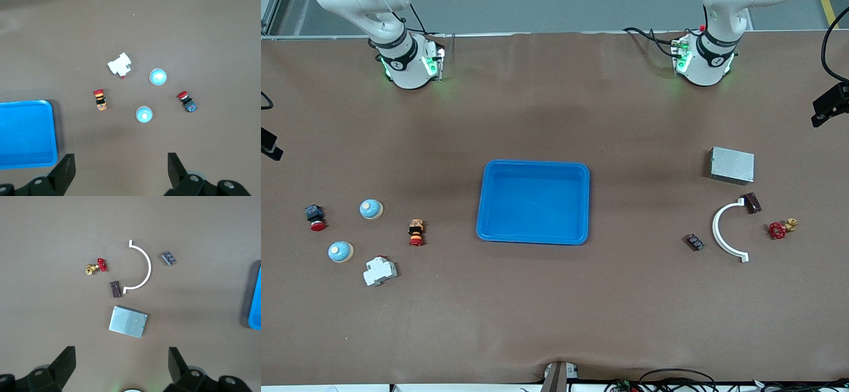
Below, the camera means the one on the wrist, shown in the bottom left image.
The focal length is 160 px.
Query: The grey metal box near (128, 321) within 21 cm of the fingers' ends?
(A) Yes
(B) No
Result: B
